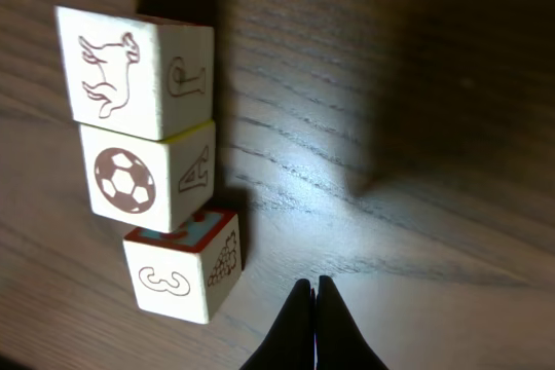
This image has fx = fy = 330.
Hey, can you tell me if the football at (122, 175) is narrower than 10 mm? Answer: Nope.
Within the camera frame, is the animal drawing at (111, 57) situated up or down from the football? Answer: up
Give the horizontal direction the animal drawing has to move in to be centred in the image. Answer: right
